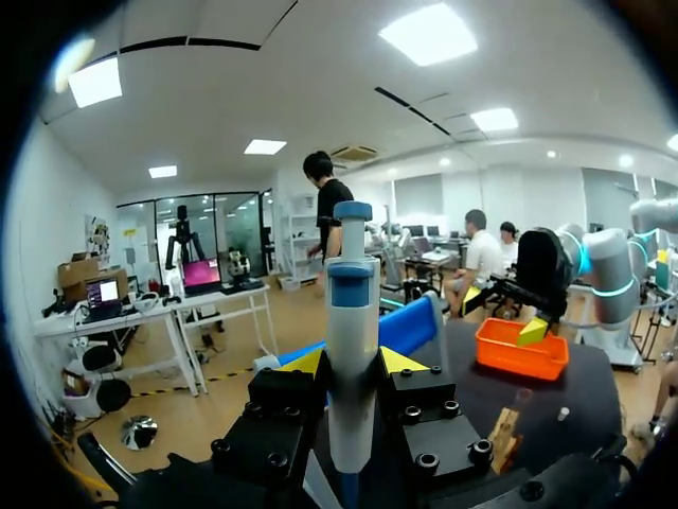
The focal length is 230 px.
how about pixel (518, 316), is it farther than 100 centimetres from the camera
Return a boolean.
True
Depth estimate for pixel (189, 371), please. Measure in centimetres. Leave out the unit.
125.7
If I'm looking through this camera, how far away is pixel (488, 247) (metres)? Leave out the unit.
1.876
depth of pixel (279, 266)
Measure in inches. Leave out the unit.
196.5
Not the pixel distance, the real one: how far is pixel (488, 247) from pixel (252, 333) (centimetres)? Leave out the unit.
274.9
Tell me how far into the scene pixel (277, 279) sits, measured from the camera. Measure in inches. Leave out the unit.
192.0
